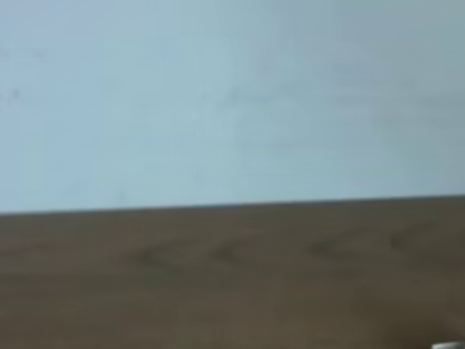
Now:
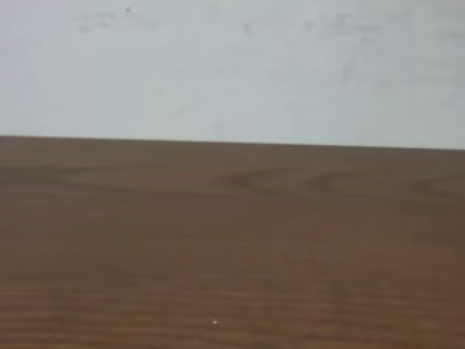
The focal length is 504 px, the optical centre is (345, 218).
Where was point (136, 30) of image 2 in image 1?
[26, 110]
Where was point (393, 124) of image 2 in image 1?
[295, 180]
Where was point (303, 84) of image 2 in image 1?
[204, 150]
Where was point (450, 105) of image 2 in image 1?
[347, 160]
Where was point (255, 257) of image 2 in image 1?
[161, 348]
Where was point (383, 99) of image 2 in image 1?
[284, 159]
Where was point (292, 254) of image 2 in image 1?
[196, 341]
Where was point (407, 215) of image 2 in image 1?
[306, 283]
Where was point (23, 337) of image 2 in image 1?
out of view
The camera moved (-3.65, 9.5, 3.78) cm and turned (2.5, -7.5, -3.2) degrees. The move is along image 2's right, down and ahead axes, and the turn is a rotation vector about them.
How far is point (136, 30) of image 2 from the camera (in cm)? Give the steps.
Match in image 1: (26, 110)
Lens distortion: small
Without the rotation = (26, 110) rotated by (-2.5, 7.5, 3.2) degrees = (119, 125)
Parallax in y = 125 - 30 = 95 px
Pixels from centre = 125 - 218 = -93 px
Depth = (focal length · move down - pixels from centre · move ahead) / parallax = (504 · 9.5 - (-93) · 3.78) / 95 = (4788 - (-351.54)) / 95 = 5139.54 / 95 = 54.1 cm
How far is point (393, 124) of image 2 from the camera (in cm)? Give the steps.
Match in image 1: (295, 180)
Lens distortion: small
Without the rotation = (295, 180) rotated by (-2.5, 7.5, 3.2) degrees = (363, 201)
Parallax in y = 201 - 124 = 77 px
Pixels from centre = 201 - 218 = -17 px
Depth = (focal length · move down - pixels from centre · move ahead) / parallax = (504 · 9.5 - (-17) · 3.78) / 77 = (4788 - (-64.26)) / 77 = 4852.26 / 77 = 63.0 cm
